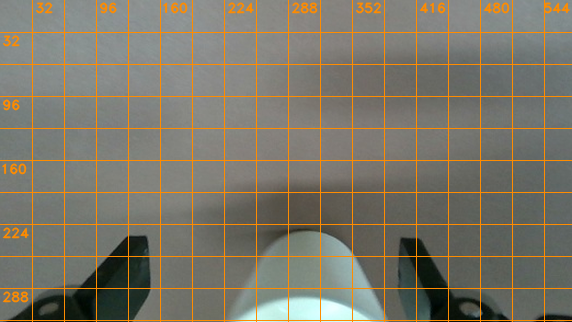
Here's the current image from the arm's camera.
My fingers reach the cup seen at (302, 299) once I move 0.4 in to the right, 0.3 in down and 0.5 in back.
